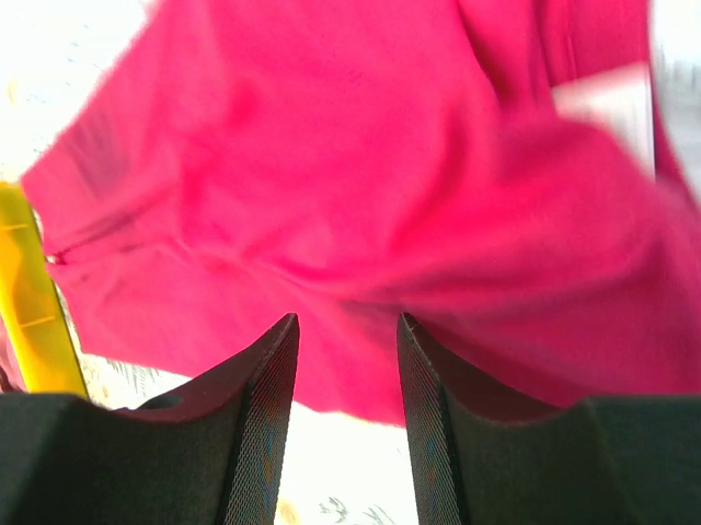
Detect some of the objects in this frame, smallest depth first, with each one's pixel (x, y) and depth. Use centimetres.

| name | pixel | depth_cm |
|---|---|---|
| red cloth | [346, 166] | 16.0 |
| yellow plastic object | [34, 321] | 54.6 |

